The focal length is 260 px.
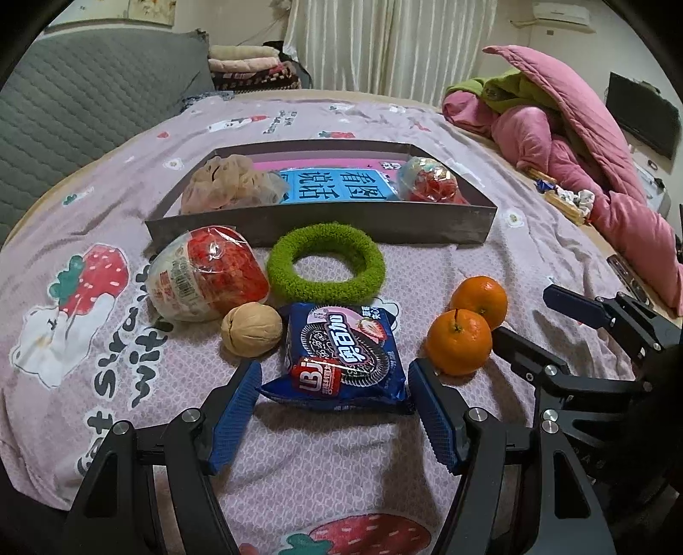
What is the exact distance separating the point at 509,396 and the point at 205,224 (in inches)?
9.12

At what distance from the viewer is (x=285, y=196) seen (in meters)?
0.251

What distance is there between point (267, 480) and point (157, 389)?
7.5cm

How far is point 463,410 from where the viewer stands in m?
0.076

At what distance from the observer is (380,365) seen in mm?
108

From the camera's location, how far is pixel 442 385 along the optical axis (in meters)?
0.092

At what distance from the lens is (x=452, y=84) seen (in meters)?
1.999

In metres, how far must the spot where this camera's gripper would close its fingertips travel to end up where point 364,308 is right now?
0.033

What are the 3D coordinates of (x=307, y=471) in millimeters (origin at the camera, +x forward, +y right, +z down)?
(98, -13, 79)

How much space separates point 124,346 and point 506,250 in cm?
30.4

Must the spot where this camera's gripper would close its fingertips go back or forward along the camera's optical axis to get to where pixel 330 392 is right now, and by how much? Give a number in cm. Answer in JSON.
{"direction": "back", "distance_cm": 3.1}

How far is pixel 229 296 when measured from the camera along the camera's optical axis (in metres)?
0.136

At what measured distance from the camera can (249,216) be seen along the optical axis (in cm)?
17.5

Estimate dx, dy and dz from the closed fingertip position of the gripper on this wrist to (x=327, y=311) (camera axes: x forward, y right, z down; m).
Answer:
(0.005, -0.005, -0.025)

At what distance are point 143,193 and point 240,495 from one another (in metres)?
0.360

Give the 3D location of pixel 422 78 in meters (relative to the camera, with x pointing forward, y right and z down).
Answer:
(1.979, 0.894, -2.257)

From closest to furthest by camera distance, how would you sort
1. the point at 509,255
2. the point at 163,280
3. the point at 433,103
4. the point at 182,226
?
the point at 163,280, the point at 182,226, the point at 509,255, the point at 433,103

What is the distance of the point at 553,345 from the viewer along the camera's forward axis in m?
0.143

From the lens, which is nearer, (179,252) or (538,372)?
(538,372)

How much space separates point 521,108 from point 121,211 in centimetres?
93.0

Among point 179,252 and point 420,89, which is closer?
point 179,252

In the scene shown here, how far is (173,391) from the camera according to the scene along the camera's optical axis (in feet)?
0.371

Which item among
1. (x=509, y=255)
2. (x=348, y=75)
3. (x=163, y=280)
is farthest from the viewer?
(x=348, y=75)

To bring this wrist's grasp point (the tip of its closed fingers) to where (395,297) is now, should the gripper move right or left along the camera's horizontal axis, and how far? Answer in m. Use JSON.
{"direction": "right", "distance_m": 0.039}

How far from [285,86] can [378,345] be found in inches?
81.63

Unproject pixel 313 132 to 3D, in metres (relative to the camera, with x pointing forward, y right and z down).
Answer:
(0.469, -0.049, -0.328)

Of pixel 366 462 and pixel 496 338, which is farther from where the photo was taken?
pixel 496 338
